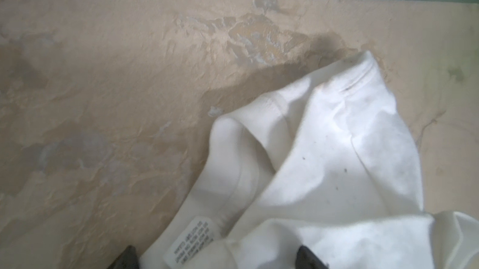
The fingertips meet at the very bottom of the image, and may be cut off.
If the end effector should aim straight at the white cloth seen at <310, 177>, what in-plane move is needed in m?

Right 0.049 meters, up 0.024 meters

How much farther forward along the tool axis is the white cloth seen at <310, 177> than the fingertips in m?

About 0.024 meters

